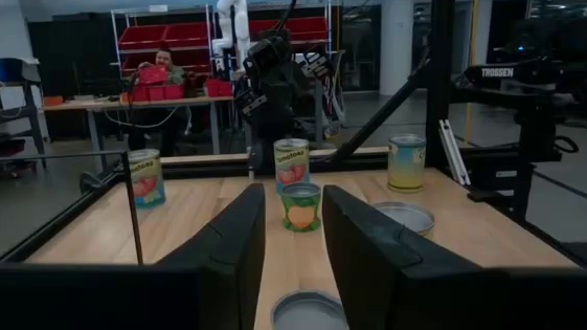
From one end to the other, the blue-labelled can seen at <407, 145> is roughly 11.1 centimetres.
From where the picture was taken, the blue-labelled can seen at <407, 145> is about 63.1 centimetres away.
